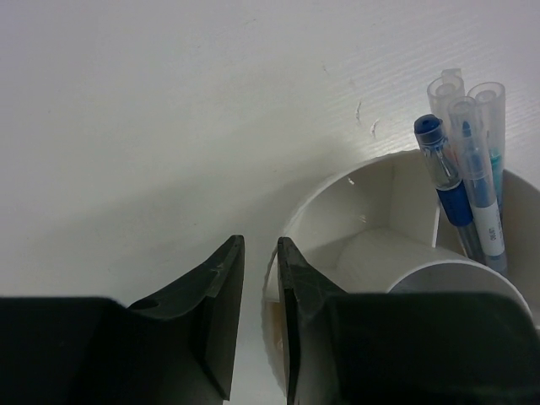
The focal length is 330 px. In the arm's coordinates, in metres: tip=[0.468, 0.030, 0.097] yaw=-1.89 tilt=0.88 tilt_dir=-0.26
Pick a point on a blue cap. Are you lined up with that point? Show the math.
Blue cap: at (428, 128)
Going straight down, the gripper lands at: (273, 227)
Error right in the picture ≈ 0.064 m
Error up in the picture ≈ 0.044 m
Picture right, in the arm's axes = (cos(yaw), sin(yaw)) = (cos(-1.89), sin(-1.89)) = (-0.314, -0.949)
Picture up, in the arm's axes = (-sin(yaw), cos(yaw)) = (0.949, -0.314)
Move = error right · picture right + error up · picture up = 0.064 · (-0.314, -0.949) + 0.044 · (0.949, -0.314) = (0.022, -0.075) m
Target = tip + move = (0.468, 0.030) + (0.022, -0.075) = (0.490, -0.045) m
Distance to move = √(0.022² + (-0.075)²) = 0.078 m
Lined up (within 0.02 m)? 0.078 ≥ 0.02, so no
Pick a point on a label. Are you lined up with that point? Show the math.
Label: at (486, 217)
Going straight down, the gripper lands at: (273, 227)
Error right in the picture ≈ 0.093 m
Error up in the picture ≈ 0.012 m
Picture right, in the arm's axes = (cos(yaw), sin(yaw)) = (cos(-1.89), sin(-1.89)) = (-0.314, -0.949)
Picture up, in the arm's axes = (-sin(yaw), cos(yaw)) = (0.949, -0.314)
Move = error right · picture right + error up · picture up = 0.093 · (-0.314, -0.949) + 0.012 · (0.949, -0.314) = (-0.018, -0.092) m
Target = tip + move = (0.468, 0.030) + (-0.018, -0.092) = (0.450, -0.062) m
Distance to move = √((-0.018)² + (-0.092)²) = 0.094 m
Lined up (within 0.02 m)? 0.094 ≥ 0.02, so no
